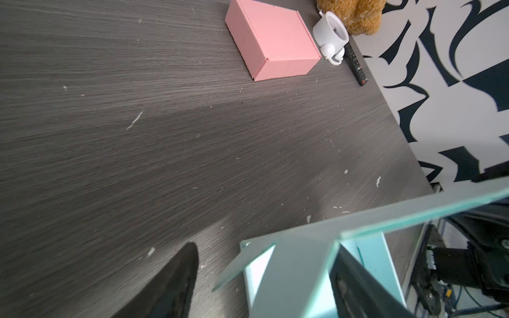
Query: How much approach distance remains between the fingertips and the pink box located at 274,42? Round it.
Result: About 10 in
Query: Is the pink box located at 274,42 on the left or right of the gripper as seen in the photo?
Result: Right
